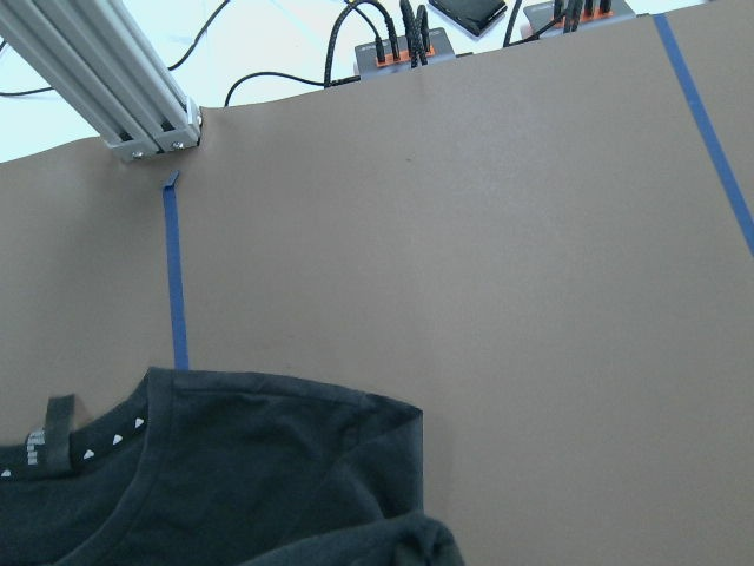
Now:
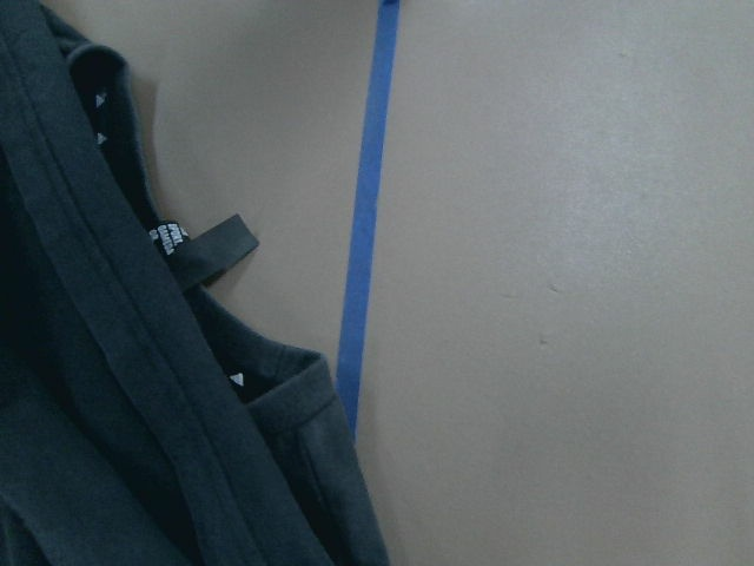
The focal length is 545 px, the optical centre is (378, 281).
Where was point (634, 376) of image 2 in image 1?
[341, 374]
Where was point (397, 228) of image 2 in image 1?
[198, 326]
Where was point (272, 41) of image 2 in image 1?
[101, 230]
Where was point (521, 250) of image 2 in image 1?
[270, 320]
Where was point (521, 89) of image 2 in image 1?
[254, 224]
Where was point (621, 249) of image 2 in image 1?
[324, 305]
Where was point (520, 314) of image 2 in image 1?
[275, 357]
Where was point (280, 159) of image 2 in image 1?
[121, 303]
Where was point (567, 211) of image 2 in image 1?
[292, 291]
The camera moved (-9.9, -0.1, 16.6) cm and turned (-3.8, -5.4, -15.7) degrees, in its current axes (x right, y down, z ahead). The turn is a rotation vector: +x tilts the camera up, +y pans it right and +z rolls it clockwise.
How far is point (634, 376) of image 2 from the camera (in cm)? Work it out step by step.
Same point in image 1: (341, 374)
Lens distortion: small
Without the rotation = (341, 374) rotated by (3.8, 5.4, 15.7) degrees = (373, 331)
Shift in x = 373 - 634 = -261 px
Pixels from centre = 373 - 378 = -5 px
Depth = (focal length * move right - pixels from centre * move ahead) / shift = (545 * (-9.9) - (-5) * 16.6) / (-261) = (-5395.5 - (-83)) / (-261) = -5312.5 / (-261) = 20.4 cm
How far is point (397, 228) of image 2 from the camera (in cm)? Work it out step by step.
Same point in image 1: (198, 326)
Lens distortion: small
Without the rotation = (198, 326) rotated by (3.8, 5.4, 15.7) degrees = (252, 247)
Shift in x = 252 - 397 = -145 px
Pixels from centre = 252 - 378 = -126 px
Depth = (focal length * move right - pixels from centre * move ahead) / shift = (545 * (-9.9) - (-126) * 16.6) / (-145) = (-5395.5 - (-2091.6)) / (-145) = -3303.9 / (-145) = 22.8 cm
